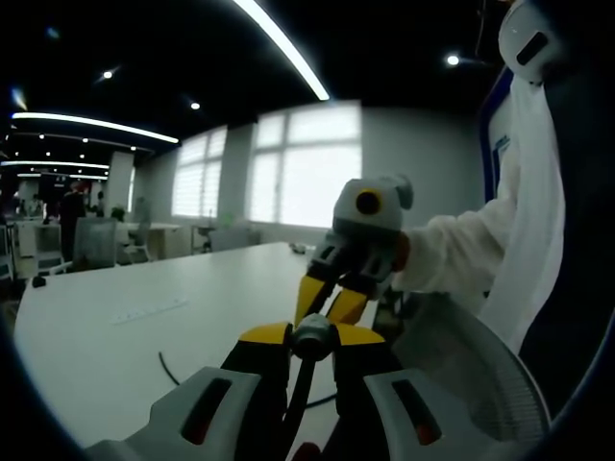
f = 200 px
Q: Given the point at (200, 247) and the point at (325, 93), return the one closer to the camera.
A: The point at (325, 93).
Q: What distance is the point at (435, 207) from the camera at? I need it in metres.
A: 2.0 m.
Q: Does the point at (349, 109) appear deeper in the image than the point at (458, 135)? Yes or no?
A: Yes.
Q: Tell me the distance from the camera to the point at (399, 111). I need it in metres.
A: 2.1 m.
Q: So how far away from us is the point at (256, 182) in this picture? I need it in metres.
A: 2.9 m.
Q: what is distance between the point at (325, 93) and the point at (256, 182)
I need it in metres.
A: 1.6 m.
